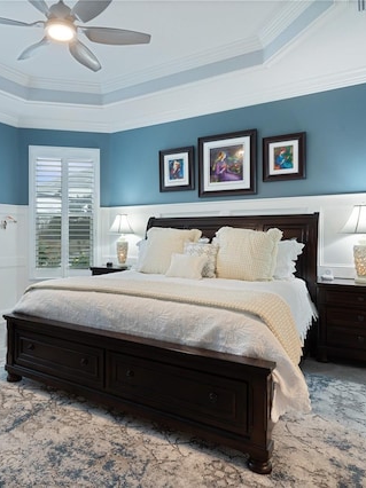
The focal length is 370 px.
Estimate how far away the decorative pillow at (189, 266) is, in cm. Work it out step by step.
Edges: (169, 264), (204, 268)
Physical size ≈ 33.8 cm
Size in the image = sqrt((204 - 169)^2 + (268 - 264)^2) = 35 px
Depth = focal length * physical size / size in the image = 370 * 33.8 / 35 = 357.3 cm
